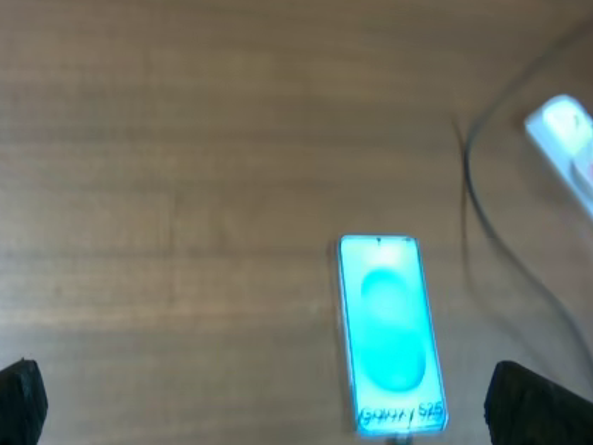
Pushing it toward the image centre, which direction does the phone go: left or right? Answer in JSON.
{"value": "left"}
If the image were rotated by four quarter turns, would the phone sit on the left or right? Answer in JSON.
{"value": "right"}
